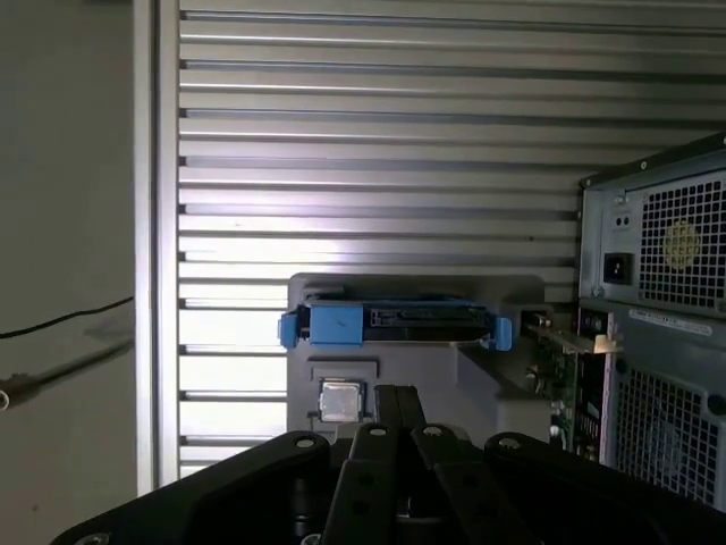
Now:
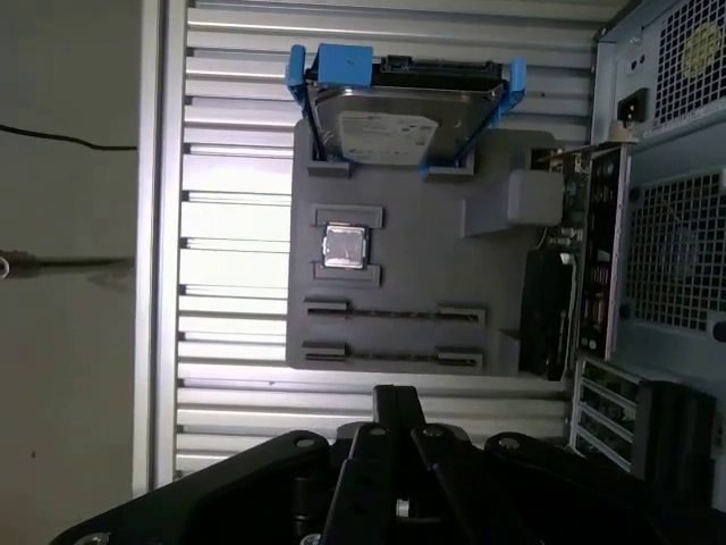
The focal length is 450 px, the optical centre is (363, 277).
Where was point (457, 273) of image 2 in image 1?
[451, 418]
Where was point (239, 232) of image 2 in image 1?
[237, 383]
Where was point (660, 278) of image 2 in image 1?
[647, 466]
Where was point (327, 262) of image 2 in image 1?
[324, 417]
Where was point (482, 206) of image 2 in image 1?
[473, 377]
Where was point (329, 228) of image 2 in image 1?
[325, 385]
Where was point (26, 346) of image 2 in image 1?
[26, 401]
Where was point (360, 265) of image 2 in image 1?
[356, 418]
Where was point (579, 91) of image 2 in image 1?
[566, 233]
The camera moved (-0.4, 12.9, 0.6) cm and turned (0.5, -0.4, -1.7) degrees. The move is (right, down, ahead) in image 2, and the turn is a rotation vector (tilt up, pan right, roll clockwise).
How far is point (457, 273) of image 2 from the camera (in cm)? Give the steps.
In image 1: (451, 418)
Lens distortion: small
Without the rotation = (451, 418) rotated by (-0.5, 0.4, 1.7) degrees = (450, 425)
Shift in y = 425 - 273 = 152 px
Pixels from centre = 425 - 277 = 148 px
Depth = (focal length * move down - pixels from centre * move ahead) / shift = (450 * 12.9 - 148 * 0.6) / 152 = (5805 - 88.8) / 152 = 5716.2 / 152 = 37.6 cm
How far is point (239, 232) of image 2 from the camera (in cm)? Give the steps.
In image 1: (237, 383)
Lens distortion: small
Without the rotation = (237, 383) rotated by (-0.5, 0.4, 1.7) degrees = (237, 383)
Shift in y = 383 - 232 = 151 px
Pixels from centre = 383 - 277 = 106 px
Depth = (focal length * move down - pixels from centre * move ahead) / shift = (450 * 12.9 - 106 * 0.6) / 151 = (5805 - 63.6) / 151 = 5741.4 / 151 = 38.0 cm
